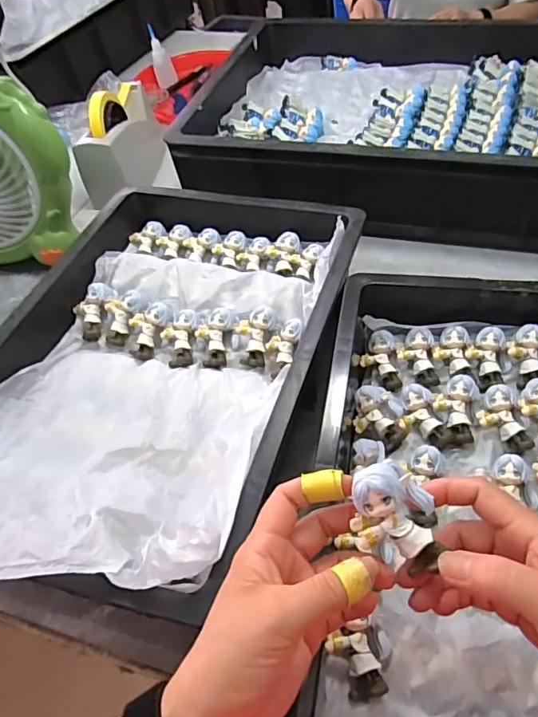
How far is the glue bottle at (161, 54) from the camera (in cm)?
99.4
